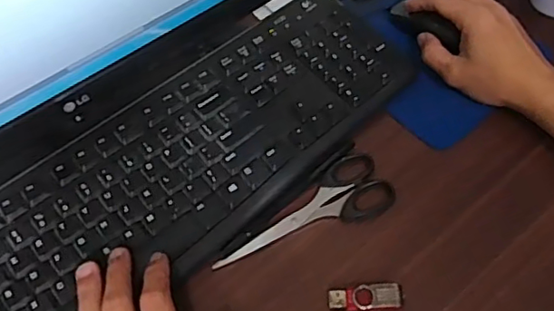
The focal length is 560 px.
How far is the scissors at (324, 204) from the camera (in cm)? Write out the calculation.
Edges: (214, 269), (368, 154)
Physical size across the view ≈ 15.7 cm
Size in pixels = sqrt((368 - 214)^2 + (269 - 154)^2) = 192 px
Depth = focal length * physical size / size in pixels = 560 * 15.7 / 192 = 45.8 cm
